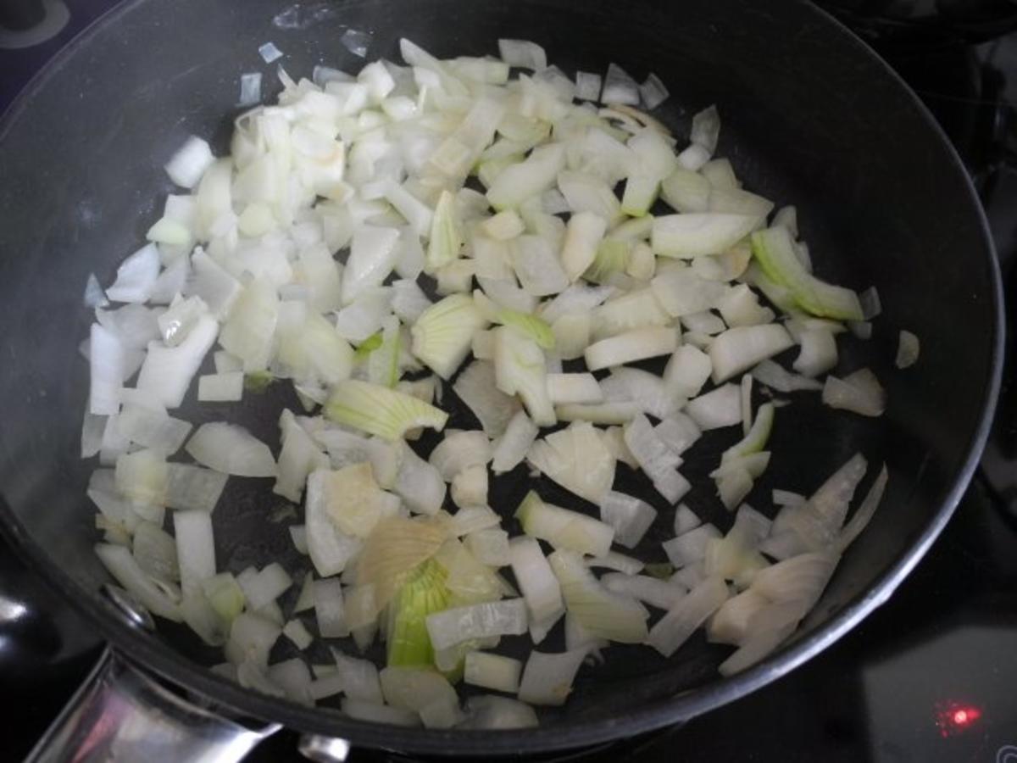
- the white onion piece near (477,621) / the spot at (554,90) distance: 16.8 cm
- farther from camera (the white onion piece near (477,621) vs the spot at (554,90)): The spot at (554,90)
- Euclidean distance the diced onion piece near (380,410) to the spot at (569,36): 13.8 cm
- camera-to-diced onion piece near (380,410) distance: 38.2 cm
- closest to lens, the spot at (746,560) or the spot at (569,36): The spot at (746,560)
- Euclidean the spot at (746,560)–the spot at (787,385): 5.7 cm
